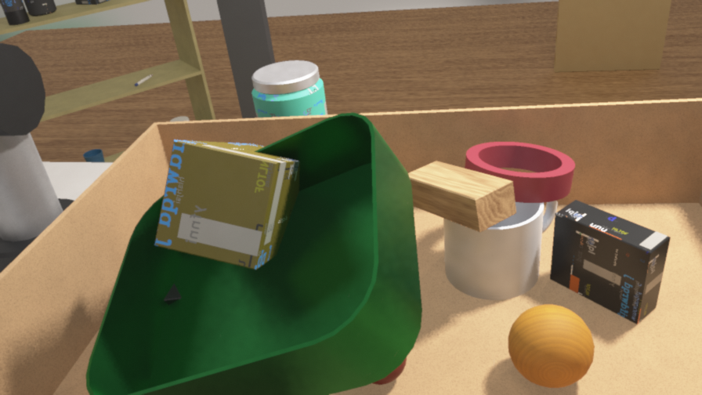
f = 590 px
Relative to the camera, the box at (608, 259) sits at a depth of 48.4 centimetres.
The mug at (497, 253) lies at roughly 50.4 centimetres from the camera.
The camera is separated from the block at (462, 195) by 46.6 centimetres.
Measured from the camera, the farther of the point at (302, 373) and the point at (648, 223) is the point at (648, 223).
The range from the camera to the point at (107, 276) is 57.1 centimetres.
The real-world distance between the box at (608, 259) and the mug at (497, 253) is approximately 8.8 centimetres.
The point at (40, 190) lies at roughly 64.3 centimetres from the camera.
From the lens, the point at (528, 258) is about 51.6 centimetres away.
